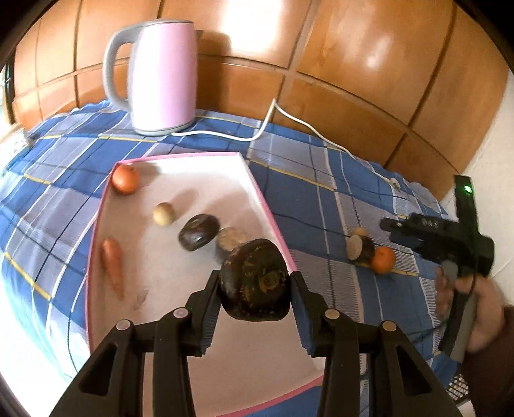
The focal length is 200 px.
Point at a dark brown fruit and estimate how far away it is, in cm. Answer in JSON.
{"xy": [254, 283], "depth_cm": 9.6}
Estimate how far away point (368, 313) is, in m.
0.197
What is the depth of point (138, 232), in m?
0.195
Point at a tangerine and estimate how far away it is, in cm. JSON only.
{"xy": [383, 260], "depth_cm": 22.9}
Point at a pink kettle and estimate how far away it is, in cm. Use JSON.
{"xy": [163, 77], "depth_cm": 25.5}
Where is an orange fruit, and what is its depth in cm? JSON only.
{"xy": [126, 178], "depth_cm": 20.4}
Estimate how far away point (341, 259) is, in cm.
24.7
